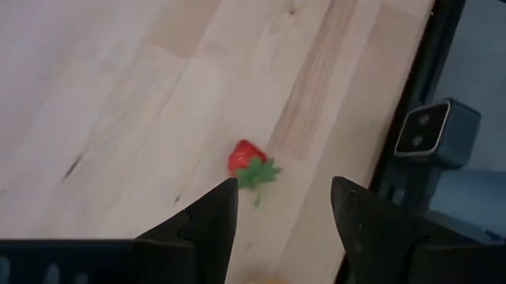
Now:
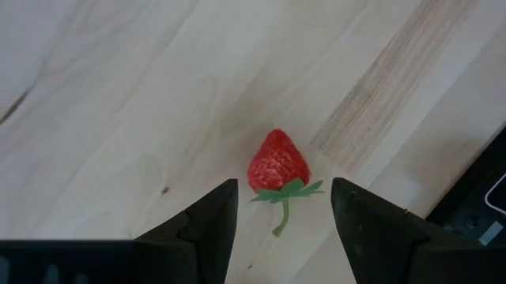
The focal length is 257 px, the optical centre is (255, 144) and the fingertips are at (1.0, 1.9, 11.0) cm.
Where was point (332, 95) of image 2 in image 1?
[272, 114]
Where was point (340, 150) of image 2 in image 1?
[289, 146]
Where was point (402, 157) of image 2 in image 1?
[333, 140]
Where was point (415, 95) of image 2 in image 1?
[326, 101]
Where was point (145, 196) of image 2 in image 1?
[163, 206]
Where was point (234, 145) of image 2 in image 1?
[218, 157]
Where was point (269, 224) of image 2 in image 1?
[251, 202]
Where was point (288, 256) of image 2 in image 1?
[270, 223]
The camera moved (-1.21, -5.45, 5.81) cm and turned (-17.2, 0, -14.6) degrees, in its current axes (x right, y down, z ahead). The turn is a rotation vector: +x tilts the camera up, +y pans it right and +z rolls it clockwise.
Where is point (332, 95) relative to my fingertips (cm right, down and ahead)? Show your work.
Same point in image 1: (272, 114)
Lens distortion: small
With the camera's turn undone = (272, 114) rotated by (17.2, 0, 14.6) degrees = (291, 37)
Parallax in y = 37 - 95 = -58 px
Pixels from centre = 37 - 144 = -107 px
Depth = (focal length × move down - pixels from centre × move ahead) / parallax = (257 × (-5.45) - (-107) × 5.81) / (-58) = (-1400.65 - (-621.67)) / (-58) = -778.98 / (-58) = 13.4 cm
Right of the camera = (x - centre x) × depth / focal length = (332 - 255) × 13.4 / 257 = 4.0 cm
Down from the camera = (y - centre y) × depth / focal length = (95 - 144) × 13.4 / 257 = -2.6 cm
Offset = (right, down, depth) - fingertips = (4.0, -2.6, 13.4) - (1.0, 1.9, 11.0) = (3.0, -4.5, 2.4) cm
Would closing now pinch that exact spot? no
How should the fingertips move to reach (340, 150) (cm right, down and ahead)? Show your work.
Same point in image 1: (289, 146)
Lens distortion: small
With the camera's turn undone = (289, 146) rotated by (17.2, 0, 14.6) degrees = (299, 77)
Parallax in y = 77 - 150 = -73 px
Pixels from centre = 77 - 144 = -67 px
Depth = (focal length × move down - pixels from centre × move ahead) / parallax = (257 × (-5.45) - (-67) × 5.81) / (-73) = (-1400.65 - (-389.27)) / (-73) = -1011.38 / (-73) = 13.9 cm
Right of the camera = (x - centre x) × depth / focal length = (340 - 255) × 13.9 / 257 = 4.6 cm
Down from the camera = (y - centre y) × depth / focal length = (150 - 144) × 13.9 / 257 = 0.3 cm
Offset = (right, down, depth) - fingertips = (4.6, 0.3, 13.9) - (1.0, 1.9, 11.0) = (3.6, -1.6, 2.9) cm
Would closing now pinch that exact spot? no
